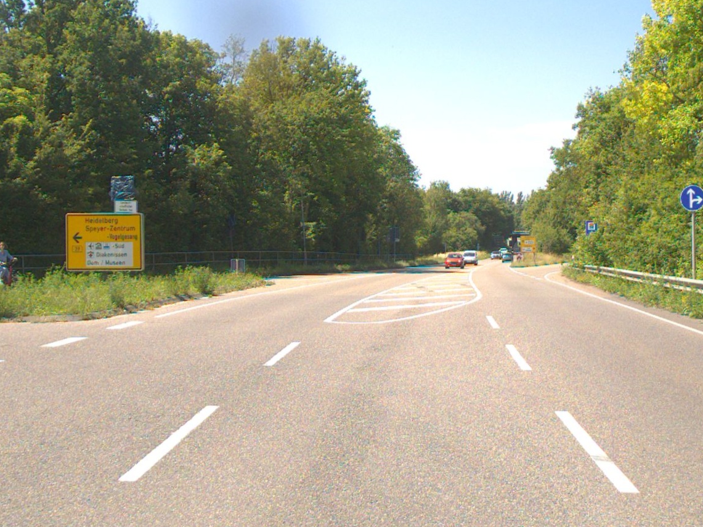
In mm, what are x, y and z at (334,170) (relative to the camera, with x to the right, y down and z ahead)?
(-1205, -6632, 74148)

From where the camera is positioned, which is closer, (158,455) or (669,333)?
(158,455)

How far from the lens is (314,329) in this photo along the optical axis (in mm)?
17451

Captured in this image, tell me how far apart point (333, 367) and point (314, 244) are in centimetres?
6086

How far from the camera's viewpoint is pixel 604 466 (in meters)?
6.66

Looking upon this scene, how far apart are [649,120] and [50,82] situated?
28.9 meters

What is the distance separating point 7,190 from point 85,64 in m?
8.41

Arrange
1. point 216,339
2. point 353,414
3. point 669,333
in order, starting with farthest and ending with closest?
point 669,333
point 216,339
point 353,414

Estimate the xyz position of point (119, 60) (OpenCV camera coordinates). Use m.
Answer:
(-11.61, -9.70, 50.76)

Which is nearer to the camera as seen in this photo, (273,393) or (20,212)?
(273,393)

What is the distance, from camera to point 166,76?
51.2 meters

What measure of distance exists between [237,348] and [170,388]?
3.99m

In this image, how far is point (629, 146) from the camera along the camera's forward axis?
4505 centimetres

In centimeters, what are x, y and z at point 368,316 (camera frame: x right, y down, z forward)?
(36, 104, 2046)

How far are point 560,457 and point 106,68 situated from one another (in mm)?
42916

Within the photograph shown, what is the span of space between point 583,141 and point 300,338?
4380 centimetres

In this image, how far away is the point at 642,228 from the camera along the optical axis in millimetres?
35950

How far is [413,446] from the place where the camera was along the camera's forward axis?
24.5ft

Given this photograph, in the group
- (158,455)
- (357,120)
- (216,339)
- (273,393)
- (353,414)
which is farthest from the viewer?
(357,120)

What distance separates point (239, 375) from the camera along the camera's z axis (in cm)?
1128

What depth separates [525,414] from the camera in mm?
8779

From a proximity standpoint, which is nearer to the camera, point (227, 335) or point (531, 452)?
point (531, 452)

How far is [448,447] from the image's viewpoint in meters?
7.41
